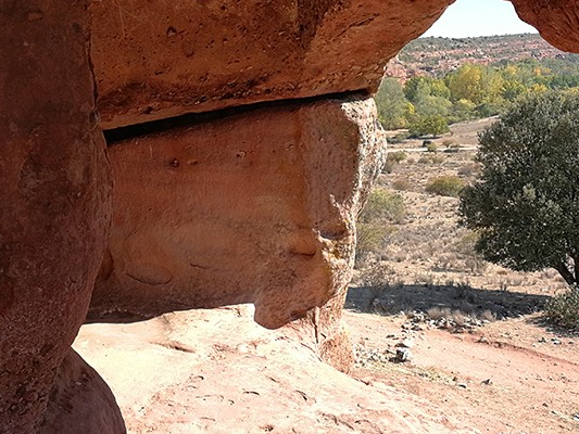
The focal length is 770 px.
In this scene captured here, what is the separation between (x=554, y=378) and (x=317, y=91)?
3.81 m

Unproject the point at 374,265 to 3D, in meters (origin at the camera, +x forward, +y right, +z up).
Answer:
(12.21, 1.35, -0.77)

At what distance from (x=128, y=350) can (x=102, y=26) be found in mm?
1525

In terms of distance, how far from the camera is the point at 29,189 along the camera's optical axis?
163cm

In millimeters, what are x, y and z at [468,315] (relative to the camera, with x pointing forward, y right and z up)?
(8793, 2070, -1136)

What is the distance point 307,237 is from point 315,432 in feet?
4.58

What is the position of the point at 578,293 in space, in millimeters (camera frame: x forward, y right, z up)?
(8964, 3437, -911)

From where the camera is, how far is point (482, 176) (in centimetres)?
1162

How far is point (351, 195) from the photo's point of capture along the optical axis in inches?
174

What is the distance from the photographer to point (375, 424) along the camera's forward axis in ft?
10.9

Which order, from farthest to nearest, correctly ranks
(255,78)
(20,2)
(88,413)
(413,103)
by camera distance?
(413,103) → (255,78) → (88,413) → (20,2)

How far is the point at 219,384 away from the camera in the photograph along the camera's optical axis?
11.8 ft

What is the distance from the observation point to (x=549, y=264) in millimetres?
10644

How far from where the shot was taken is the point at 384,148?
4.65 m

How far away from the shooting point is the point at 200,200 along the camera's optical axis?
4.37m

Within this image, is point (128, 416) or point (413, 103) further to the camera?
point (413, 103)

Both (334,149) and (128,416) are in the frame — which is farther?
(334,149)

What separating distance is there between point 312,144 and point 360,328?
388 cm

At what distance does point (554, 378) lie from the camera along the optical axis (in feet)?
21.3

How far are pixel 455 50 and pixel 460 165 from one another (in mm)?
48065

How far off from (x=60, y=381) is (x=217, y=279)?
2517 mm

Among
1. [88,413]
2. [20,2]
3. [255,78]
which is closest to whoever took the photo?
[20,2]
